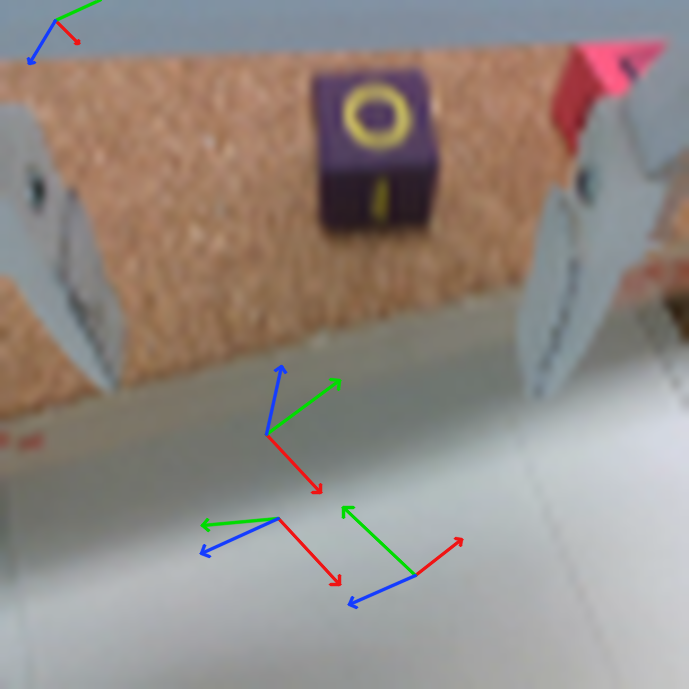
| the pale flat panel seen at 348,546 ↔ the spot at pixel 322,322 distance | 12.2 centimeters. |
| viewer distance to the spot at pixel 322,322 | 26.5 centimeters. |
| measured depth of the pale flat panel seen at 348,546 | 35.2 centimeters. |
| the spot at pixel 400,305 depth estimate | 26.7 centimeters. |
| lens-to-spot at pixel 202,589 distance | 34.4 centimeters. |
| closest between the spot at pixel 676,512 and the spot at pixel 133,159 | The spot at pixel 133,159. |
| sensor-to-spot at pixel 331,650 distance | 33.6 centimeters. |
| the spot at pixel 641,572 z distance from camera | 34.9 centimeters. |
